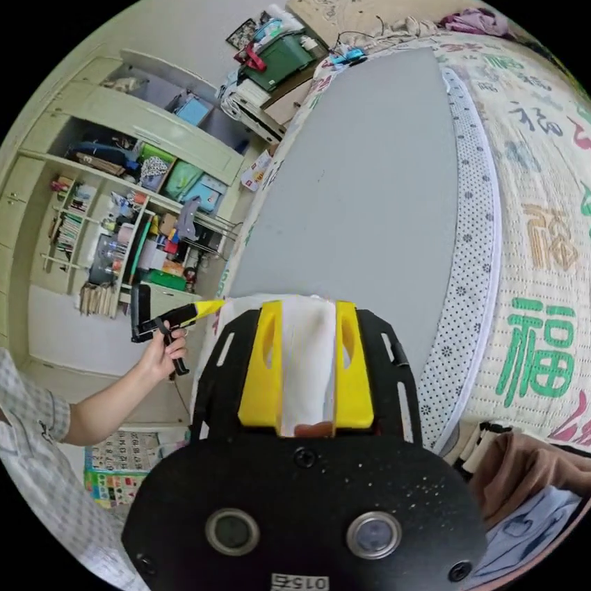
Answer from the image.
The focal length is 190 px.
Question: Find out if the grey board near <370, 177> is farther than 150 millimeters from the camera
Answer: Yes

Question: camera to the surface at <399, 285> longer than camera to the surface at <362, 414>?
Answer: Yes

Question: 200 millimeters — is the surface at <291, 227> closer than that to the camera?
Answer: No

Question: Depth reading at the surface at <207, 285>? [mm] Just the number.
Answer: 1995

Question: From this vantage point, how far off is the surface at <351, 464>? [mm] Just the number.
Answer: 39

Question: How far is it from the grey board near <370, 177> over to the surface at <351, 464>? [mm] Just the number.
Answer: 348

Question: What is the distance between the camera and the surface at <215, 169>? [mm] Just the number.
Answer: 1749

Question: What is the distance between the camera and the surface at <147, 204>? [mm] Just the number.
Answer: 1482

